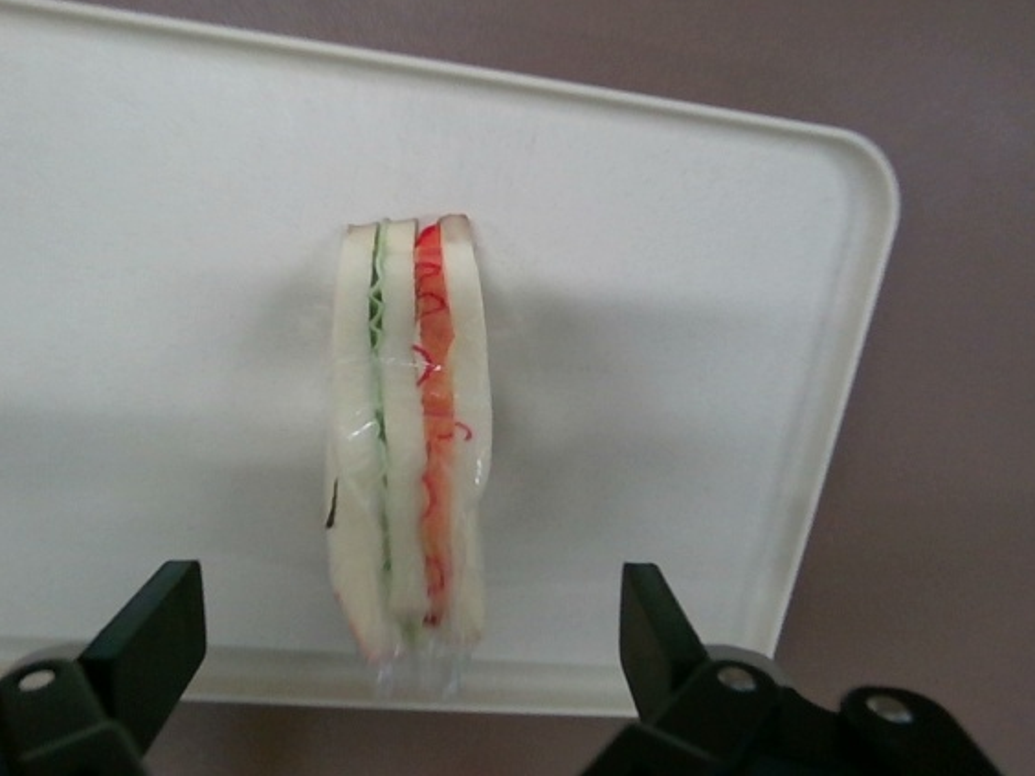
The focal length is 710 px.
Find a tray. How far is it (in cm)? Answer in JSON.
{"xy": [122, 193], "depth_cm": 25.5}
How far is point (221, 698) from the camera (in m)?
0.31
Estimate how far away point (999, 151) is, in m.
0.29
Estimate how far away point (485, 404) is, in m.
0.23
